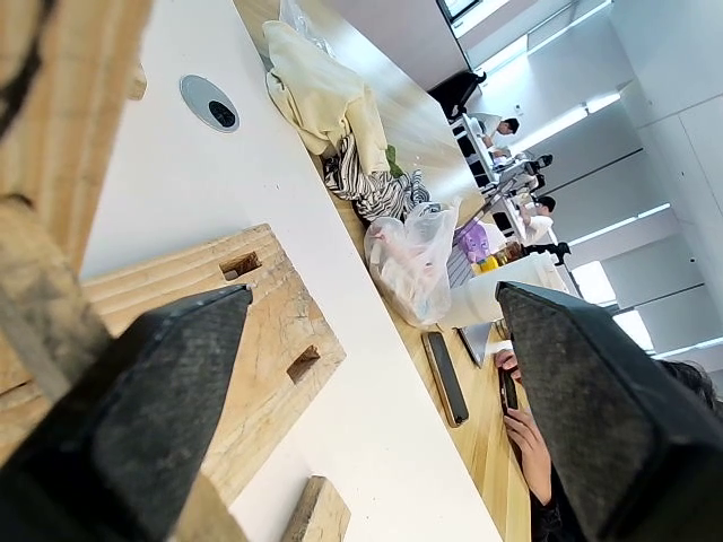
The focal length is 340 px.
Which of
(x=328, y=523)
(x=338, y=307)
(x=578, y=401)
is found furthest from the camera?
(x=338, y=307)

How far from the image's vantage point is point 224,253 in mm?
212

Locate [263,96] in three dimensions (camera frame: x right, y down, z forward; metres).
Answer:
(-0.109, -0.195, 0.359)

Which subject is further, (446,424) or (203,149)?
(446,424)

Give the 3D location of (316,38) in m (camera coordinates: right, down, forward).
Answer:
(-0.075, -0.356, 0.501)

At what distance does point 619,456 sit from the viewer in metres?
0.055

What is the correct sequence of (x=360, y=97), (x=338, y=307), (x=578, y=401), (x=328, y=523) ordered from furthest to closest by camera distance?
(x=360, y=97)
(x=338, y=307)
(x=328, y=523)
(x=578, y=401)

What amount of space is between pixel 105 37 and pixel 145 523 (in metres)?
0.092

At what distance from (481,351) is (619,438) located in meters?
0.620

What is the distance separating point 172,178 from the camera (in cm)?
23.5

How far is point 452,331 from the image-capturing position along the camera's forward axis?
57.3 centimetres

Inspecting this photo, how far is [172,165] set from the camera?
23.9 centimetres

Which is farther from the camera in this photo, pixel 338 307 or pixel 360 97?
pixel 360 97

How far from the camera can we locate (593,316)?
0.068 metres

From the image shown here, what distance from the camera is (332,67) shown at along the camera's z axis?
0.420 m

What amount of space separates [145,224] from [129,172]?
1.39 inches

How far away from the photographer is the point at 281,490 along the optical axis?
0.218 m

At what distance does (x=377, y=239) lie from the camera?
44.4 centimetres

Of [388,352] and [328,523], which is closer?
[328,523]

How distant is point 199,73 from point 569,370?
351 millimetres

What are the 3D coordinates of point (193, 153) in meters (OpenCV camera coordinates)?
(-0.131, -0.098, 0.258)

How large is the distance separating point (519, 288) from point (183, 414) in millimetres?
84

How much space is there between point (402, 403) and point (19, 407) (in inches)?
11.85
